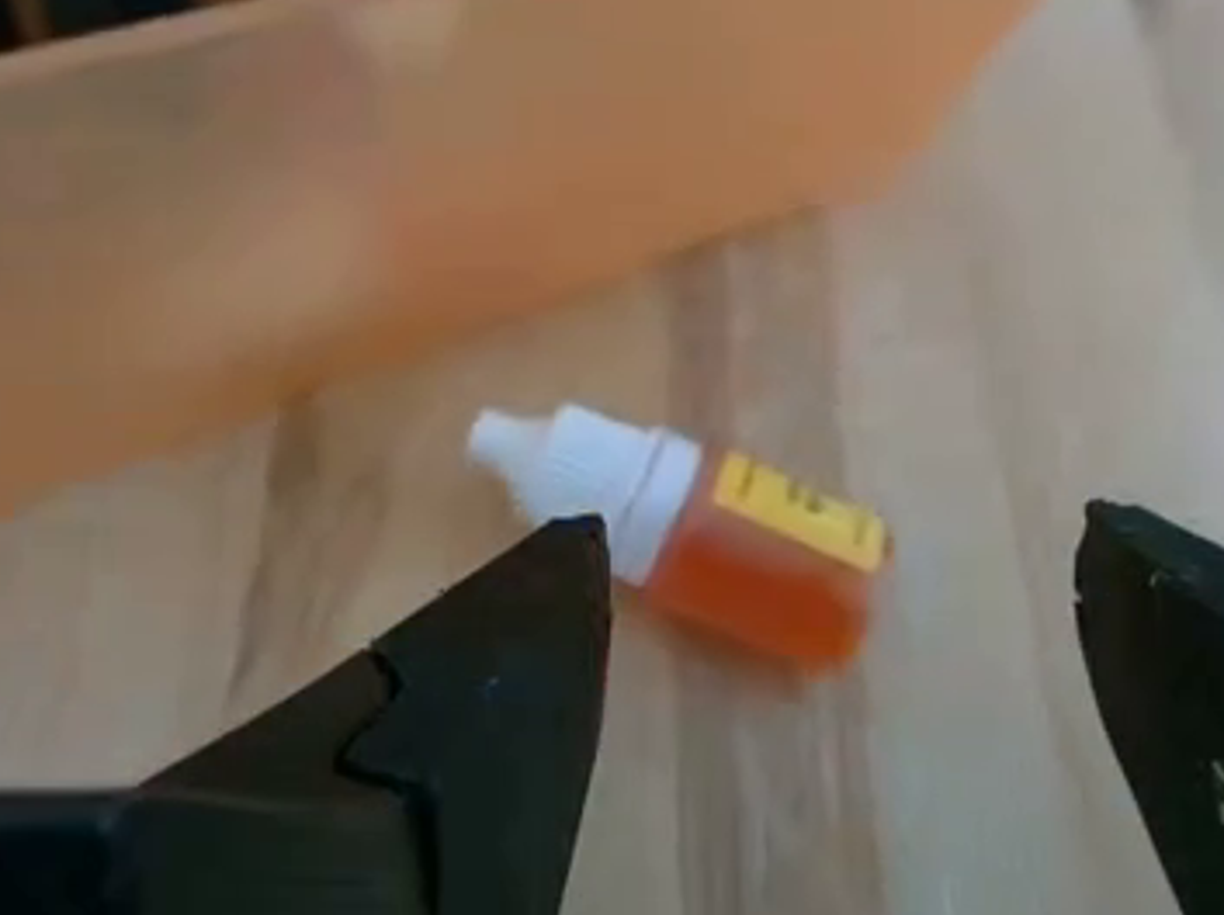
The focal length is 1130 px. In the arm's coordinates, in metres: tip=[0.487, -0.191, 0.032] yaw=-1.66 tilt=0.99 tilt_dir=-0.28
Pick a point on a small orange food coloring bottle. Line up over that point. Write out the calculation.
Small orange food coloring bottle: at (754, 556)
Going straight down, the gripper lands at: (776, 610)
Gap right in the image ≈ -0.003 m
Gap up in the image ≈ 0.004 m
Image right, in the arm's axes = (cos(yaw), sin(yaw)) = (cos(-1.66), sin(-1.66)) = (-0.089, -0.996)
Image up, in the arm's axes = (-sin(yaw), cos(yaw)) = (0.996, -0.089)
Move = gap right × image right + gap up × image up = -0.003 × (-0.089, -0.996) + 0.004 × (0.996, -0.089) = (0.004, 0.003) m
Goal = tip + move = (0.487, -0.191) + (0.004, 0.003) = (0.491, -0.188) m
Length of the move = √(0.004² + 0.003²) = 0.005 m
Lined up before moving (within 0.02 m)? 0.005 < 0.02, so yes
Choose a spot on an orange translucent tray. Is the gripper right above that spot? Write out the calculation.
Orange translucent tray: at (483, 123)
Going straight down, the gripper lands at: (776, 610)
Gap right in the image ≈ -0.038 m
Gap up in the image ≈ 0.033 m
Image right, in the arm's axes = (cos(yaw), sin(yaw)) = (cos(-1.66), sin(-1.66)) = (-0.089, -0.996)
Image up, in the arm's axes = (-sin(yaw), cos(yaw)) = (0.996, -0.089)
Move = gap right × image right + gap up × image up = -0.038 × (-0.089, -0.996) + 0.033 × (0.996, -0.089) = (0.036, 0.035) m
Goal = tip + move = (0.487, -0.191) + (0.036, 0.035) = (0.523, -0.156) m
Length of the move = √(0.036² + 0.035²) = 0.050 m
Lined up (within 0.02 m)? 0.050 ≥ 0.02, so no
